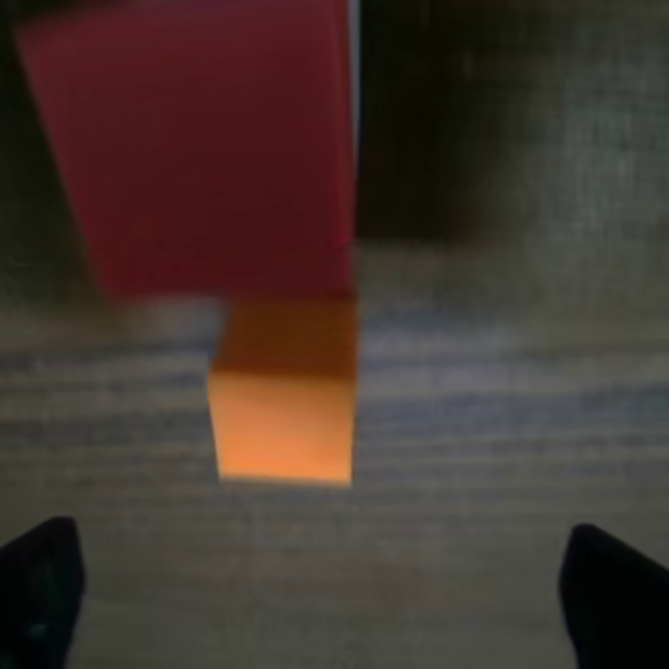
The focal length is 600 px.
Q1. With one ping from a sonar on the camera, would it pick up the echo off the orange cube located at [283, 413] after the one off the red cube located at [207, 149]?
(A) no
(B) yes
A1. (B) yes

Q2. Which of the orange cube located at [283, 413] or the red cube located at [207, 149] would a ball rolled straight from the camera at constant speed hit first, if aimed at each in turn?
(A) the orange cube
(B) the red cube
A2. (B) the red cube

